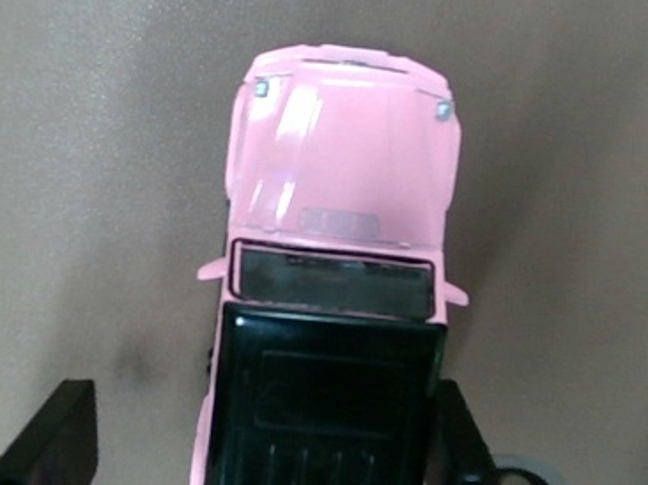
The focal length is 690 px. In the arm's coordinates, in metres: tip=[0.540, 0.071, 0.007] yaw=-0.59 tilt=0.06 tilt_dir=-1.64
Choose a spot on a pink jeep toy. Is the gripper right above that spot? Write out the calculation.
Pink jeep toy: at (344, 140)
Where the gripper would land: (258, 403)
Gap right in the image ≈ 0.020 m
Gap up in the image ≈ 0.066 m
Image right, in the arm's axes = (cos(yaw), sin(yaw)) = (cos(-0.59), sin(-0.59)) = (0.831, -0.556)
Image up, in the arm's axes = (-sin(yaw), cos(yaw)) = (0.556, 0.831)
Move = gap right × image right + gap up × image up = 0.020 × (0.831, -0.556) + 0.066 × (0.556, 0.831) = (0.053, 0.044) m
Goal = tip + move = (0.540, 0.071) + (0.053, 0.044) = (0.593, 0.115) m
Length of the move = √(0.053² + 0.044²) = 0.069 m
Lined up (within 0.02 m)? 0.069 ≥ 0.02, so no
